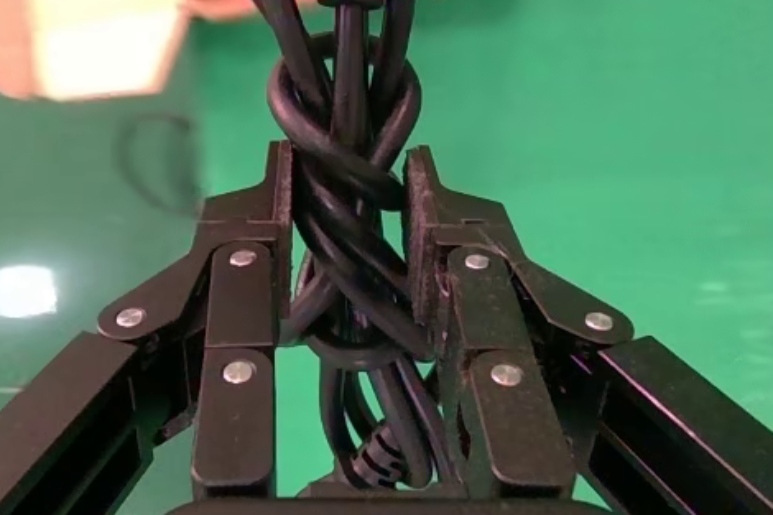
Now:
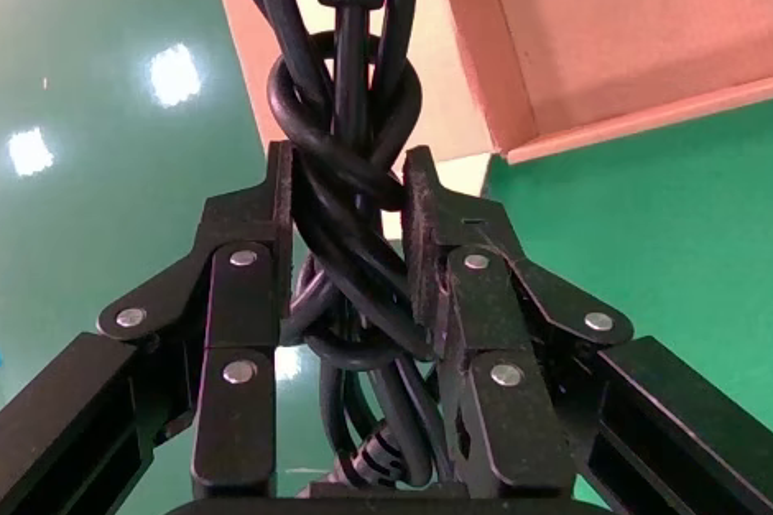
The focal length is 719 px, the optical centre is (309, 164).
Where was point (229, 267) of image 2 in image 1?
on the gripper
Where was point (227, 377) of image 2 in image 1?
on the gripper
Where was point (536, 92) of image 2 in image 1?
out of view
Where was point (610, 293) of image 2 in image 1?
hidden
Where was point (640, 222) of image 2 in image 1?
hidden
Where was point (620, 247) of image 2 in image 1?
hidden
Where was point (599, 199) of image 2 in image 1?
hidden
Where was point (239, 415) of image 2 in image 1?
on the gripper
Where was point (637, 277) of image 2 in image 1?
hidden
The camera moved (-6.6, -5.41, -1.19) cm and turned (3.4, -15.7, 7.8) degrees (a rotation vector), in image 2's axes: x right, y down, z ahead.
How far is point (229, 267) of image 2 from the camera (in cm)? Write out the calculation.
Match in image 1: it moves with the camera, so can't triangulate
Depth ≈ 12.0 cm
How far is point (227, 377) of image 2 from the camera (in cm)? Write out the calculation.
Match in image 1: it moves with the camera, so can't triangulate
Depth ≈ 9.5 cm
